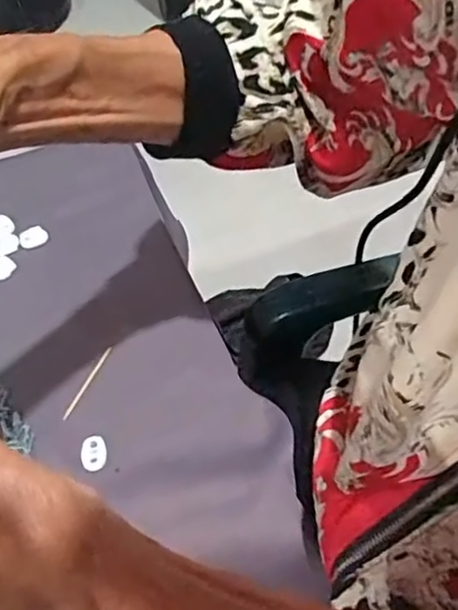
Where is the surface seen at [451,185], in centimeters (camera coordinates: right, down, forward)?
(10.7, -5.8, 30.9)

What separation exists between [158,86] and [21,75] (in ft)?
0.26

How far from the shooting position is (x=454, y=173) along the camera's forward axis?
1.003ft

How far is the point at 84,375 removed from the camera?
0.43m

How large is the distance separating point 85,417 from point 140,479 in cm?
5.9

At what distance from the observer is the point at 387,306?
355 mm

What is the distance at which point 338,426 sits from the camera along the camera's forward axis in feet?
1.30

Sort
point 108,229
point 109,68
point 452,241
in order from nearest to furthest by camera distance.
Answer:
point 109,68, point 452,241, point 108,229

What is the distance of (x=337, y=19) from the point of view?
31.2cm

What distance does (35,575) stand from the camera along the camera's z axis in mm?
149

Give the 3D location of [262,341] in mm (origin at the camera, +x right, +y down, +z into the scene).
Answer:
(24, 28, 484)

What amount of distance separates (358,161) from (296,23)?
0.268 feet

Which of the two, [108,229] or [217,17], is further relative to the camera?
[108,229]

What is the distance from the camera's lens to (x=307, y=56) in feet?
1.08

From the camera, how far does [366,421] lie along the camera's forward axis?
299 millimetres

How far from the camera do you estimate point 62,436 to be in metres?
0.41

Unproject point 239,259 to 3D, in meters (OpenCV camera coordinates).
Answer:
(0.015, -0.077, 1.056)

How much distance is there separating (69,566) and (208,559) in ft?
0.78

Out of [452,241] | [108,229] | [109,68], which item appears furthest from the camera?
[108,229]

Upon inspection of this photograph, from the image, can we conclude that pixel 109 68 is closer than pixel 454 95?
Yes

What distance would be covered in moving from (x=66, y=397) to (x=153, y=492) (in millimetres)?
91

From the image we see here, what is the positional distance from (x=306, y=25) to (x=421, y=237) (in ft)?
0.41

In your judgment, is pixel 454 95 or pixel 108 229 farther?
pixel 108 229
